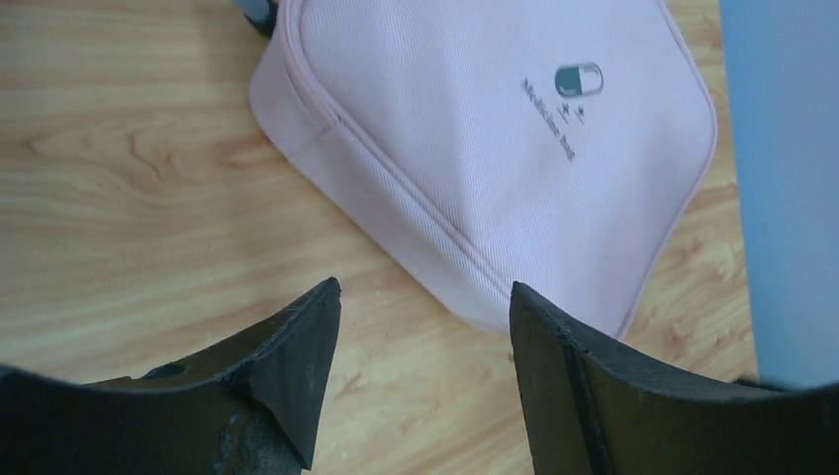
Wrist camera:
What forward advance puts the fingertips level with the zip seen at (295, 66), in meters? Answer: For the fingertips to be even with the zip seen at (295, 66), the arm must advance 0.089 m.
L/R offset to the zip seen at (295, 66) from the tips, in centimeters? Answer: To be in line with the zip seen at (295, 66), the fingertips should slide 5.4 cm to the left.
